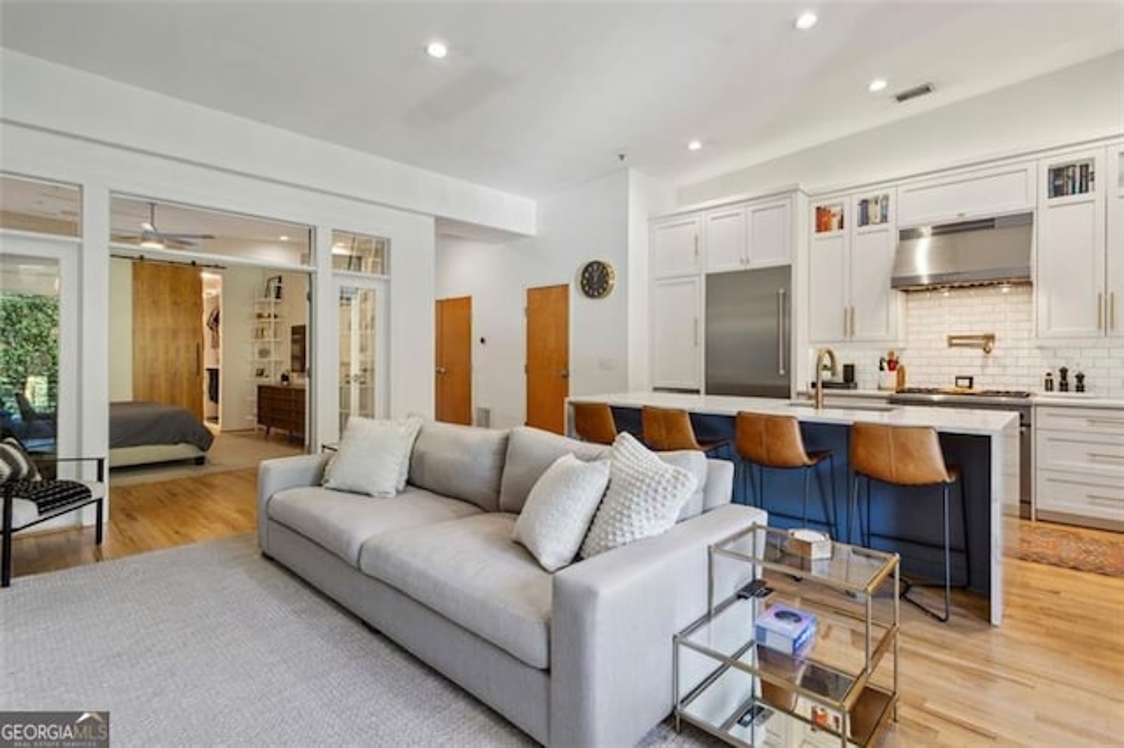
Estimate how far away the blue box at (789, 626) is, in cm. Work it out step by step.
Edge pixels: (756, 619), (814, 638)
Real size ≈ 21.4 cm
Apparent size = √((814 - 756)² + (638 - 619)²) = 61 px
Focal length ≈ 560 px
Depth = focal length × real size / apparent size = 560 × 21.4 / 61 = 196.5 cm
